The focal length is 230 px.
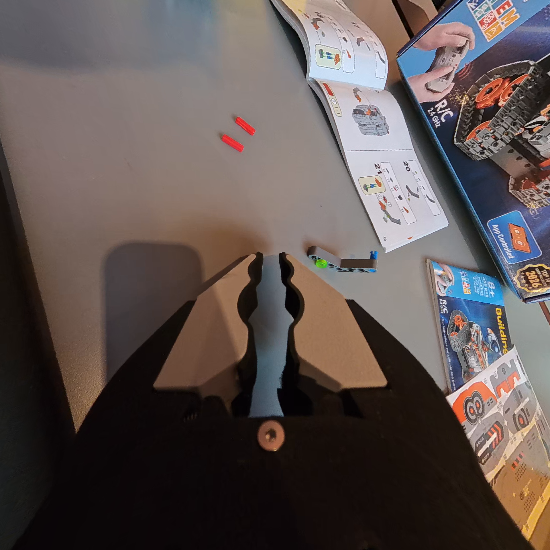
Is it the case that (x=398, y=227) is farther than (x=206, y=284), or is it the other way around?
(x=398, y=227)

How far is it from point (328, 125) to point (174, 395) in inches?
10.03

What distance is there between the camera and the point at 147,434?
54 millimetres

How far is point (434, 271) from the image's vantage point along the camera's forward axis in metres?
0.228

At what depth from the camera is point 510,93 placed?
0.745 feet

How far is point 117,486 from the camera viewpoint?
4.3 centimetres

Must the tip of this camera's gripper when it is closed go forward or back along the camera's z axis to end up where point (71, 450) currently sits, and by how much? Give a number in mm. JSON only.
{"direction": "back", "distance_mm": 101}

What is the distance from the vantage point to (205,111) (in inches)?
6.61

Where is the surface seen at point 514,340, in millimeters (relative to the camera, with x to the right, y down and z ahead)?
(279, 76, 269)

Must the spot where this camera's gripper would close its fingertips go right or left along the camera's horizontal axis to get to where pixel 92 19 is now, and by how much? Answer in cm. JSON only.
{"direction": "left", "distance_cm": 11.6}

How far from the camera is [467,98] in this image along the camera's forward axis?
9.68 inches

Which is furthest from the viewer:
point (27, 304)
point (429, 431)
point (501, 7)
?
point (501, 7)

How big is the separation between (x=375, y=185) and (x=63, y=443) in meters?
0.278

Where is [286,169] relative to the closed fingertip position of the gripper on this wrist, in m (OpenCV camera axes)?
(0.011, -0.073, 0.034)

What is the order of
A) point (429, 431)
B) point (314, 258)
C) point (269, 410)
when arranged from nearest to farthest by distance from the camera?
point (429, 431) < point (269, 410) < point (314, 258)

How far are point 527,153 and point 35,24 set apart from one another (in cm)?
40.0

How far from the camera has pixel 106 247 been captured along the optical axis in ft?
0.395

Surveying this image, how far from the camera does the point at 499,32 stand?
0.225 meters

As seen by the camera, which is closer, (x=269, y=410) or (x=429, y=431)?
(x=429, y=431)

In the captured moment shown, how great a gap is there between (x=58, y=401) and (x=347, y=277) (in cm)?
18.1

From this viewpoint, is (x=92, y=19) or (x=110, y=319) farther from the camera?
(x=92, y=19)

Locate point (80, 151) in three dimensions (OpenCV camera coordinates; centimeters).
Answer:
(-10.7, -6.8, 12.7)

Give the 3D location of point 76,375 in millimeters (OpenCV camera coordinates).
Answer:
(-89, 45, 103)

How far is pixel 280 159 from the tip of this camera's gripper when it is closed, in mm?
88

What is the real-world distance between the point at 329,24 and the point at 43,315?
1.127 ft

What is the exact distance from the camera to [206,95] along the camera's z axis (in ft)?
0.566

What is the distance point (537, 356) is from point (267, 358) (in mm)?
359
